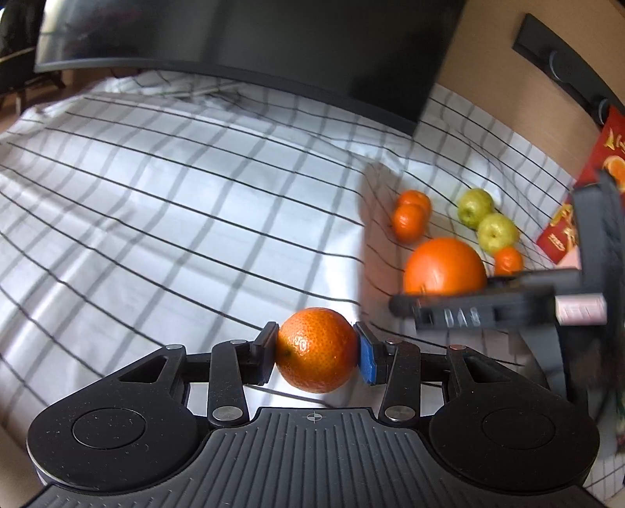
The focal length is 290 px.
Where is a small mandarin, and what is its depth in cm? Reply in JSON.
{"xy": [315, 350], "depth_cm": 11.8}
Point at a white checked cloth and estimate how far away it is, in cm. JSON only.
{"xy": [176, 203], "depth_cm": 24.0}
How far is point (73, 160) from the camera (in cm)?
23.9
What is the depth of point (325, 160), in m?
0.299
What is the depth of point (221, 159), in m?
0.266
